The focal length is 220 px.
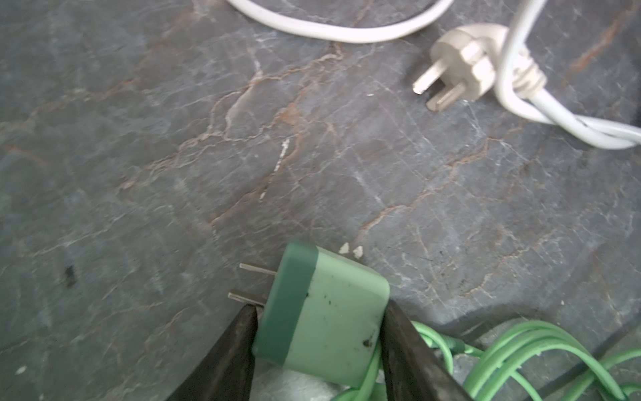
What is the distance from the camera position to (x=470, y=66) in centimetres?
10.5

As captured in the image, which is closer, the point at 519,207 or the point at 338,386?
the point at 338,386

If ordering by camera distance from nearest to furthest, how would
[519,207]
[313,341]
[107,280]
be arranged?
1. [313,341]
2. [107,280]
3. [519,207]

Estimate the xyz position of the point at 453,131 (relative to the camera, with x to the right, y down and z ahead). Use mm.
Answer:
(77, -32, 130)

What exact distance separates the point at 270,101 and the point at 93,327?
0.130 metres

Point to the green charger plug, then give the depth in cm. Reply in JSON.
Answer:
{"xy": [326, 284], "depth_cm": 8.4}

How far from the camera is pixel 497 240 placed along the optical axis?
12.2cm

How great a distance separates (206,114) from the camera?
12.0cm

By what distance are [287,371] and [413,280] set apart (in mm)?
73

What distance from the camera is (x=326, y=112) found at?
0.412 ft

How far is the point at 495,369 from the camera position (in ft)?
0.330

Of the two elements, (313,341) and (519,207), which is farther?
(519,207)

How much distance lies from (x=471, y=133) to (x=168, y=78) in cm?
17.3

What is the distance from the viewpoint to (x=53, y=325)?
10.0 centimetres

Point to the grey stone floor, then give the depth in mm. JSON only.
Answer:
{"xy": [312, 139], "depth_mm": 123}

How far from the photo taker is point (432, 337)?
0.100 meters

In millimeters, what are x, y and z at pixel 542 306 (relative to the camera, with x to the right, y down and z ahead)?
(118, 58, 119)

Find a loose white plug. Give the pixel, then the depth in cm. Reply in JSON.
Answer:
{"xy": [461, 65], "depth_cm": 10.8}

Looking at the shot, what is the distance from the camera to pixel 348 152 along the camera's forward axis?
123mm

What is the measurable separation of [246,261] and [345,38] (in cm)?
12.7
